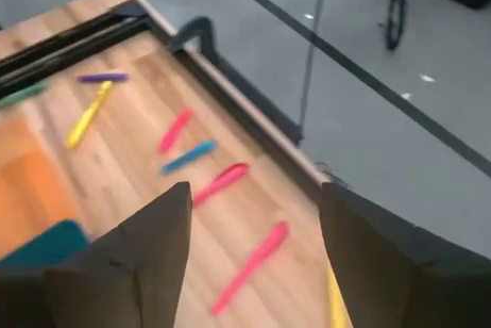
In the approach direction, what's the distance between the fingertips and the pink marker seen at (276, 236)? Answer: 10.4 inches
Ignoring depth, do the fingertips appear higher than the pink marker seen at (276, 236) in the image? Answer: Yes
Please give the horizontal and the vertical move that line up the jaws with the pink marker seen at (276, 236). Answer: Right by 2.1 inches, down by 8.3 inches
